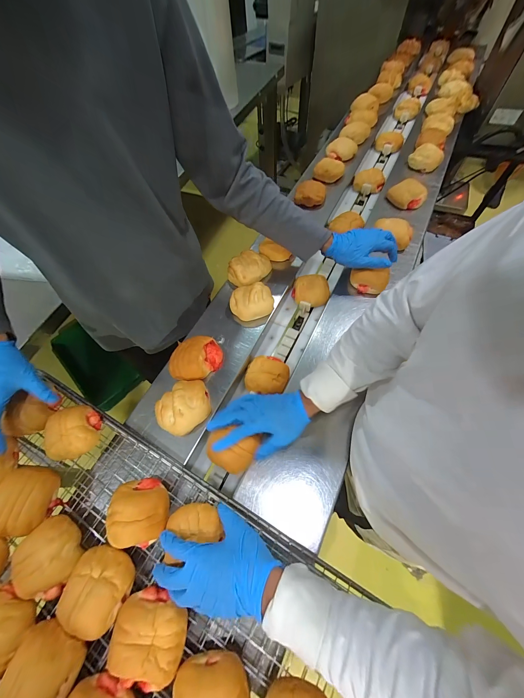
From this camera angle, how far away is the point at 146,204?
0.47m

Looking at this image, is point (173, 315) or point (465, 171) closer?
point (173, 315)

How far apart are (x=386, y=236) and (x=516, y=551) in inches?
21.96

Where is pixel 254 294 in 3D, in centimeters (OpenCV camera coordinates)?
(-1.7, -12.2, 56.6)

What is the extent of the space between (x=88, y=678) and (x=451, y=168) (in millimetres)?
1439

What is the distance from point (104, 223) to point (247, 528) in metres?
0.55

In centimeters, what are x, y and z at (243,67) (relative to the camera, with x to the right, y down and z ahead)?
(-10.6, -165.5, 149.9)

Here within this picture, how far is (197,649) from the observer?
340 millimetres

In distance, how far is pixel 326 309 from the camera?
0.59m

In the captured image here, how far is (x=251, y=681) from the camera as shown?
13.04 inches

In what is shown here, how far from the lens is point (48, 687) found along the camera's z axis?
30.1cm

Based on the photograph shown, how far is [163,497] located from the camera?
1.300 feet

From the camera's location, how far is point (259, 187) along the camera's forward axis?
526 millimetres

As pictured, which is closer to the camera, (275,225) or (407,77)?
(275,225)

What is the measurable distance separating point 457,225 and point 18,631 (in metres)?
2.18

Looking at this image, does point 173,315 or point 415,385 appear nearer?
point 415,385

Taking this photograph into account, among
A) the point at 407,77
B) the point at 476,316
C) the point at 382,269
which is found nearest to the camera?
the point at 476,316

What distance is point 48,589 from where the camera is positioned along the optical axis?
35.9 cm

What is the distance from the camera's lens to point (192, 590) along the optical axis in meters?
0.31

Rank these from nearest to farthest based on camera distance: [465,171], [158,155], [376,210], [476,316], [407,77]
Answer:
1. [476,316]
2. [158,155]
3. [376,210]
4. [465,171]
5. [407,77]

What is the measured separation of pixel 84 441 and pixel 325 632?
43.0 cm

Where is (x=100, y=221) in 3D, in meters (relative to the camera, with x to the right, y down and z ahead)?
(-0.281, -0.221, 0.443)

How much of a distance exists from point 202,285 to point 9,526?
0.59 m
